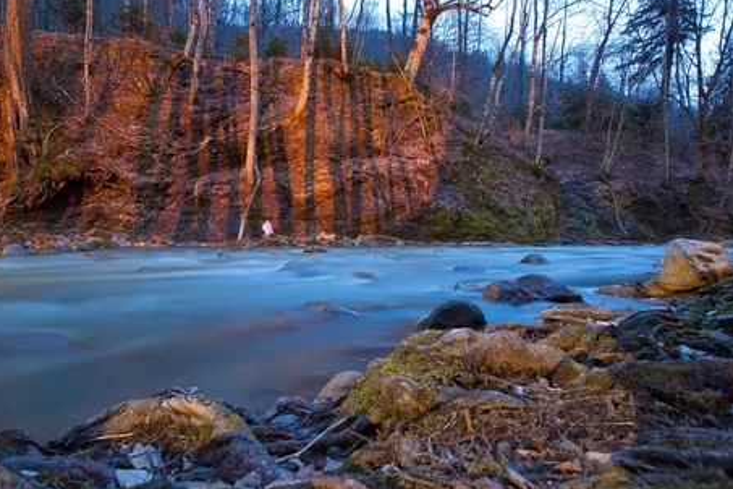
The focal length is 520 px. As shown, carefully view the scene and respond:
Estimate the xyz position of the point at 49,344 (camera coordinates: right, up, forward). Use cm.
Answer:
(-257, -81, 401)

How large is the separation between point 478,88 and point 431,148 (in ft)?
61.9

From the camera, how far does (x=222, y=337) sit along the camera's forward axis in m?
4.43

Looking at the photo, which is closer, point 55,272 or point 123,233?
point 55,272

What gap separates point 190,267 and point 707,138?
77.9 feet

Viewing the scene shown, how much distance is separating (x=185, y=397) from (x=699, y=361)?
2.00 meters

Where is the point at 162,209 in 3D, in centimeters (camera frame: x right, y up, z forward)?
(-544, 93, 1344)

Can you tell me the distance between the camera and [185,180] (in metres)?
14.2

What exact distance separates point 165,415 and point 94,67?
685 inches

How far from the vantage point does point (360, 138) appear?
16.8 m

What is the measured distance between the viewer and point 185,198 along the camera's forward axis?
13.9 m

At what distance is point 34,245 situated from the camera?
10.1 metres

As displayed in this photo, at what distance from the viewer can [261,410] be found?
276 cm

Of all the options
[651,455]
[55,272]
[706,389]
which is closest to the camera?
[651,455]

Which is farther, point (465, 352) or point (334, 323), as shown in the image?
point (334, 323)

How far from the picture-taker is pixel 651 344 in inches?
109

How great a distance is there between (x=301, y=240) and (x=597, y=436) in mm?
12232

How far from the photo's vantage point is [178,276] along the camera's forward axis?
25.1 ft

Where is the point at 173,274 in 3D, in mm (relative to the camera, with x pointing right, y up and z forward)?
(-2981, -462, 7808)

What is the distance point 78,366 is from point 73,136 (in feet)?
40.0

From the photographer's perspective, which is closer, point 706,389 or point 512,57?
point 706,389

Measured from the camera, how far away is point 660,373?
6.39 feet

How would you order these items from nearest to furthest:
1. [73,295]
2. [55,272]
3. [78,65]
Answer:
[73,295] < [55,272] < [78,65]
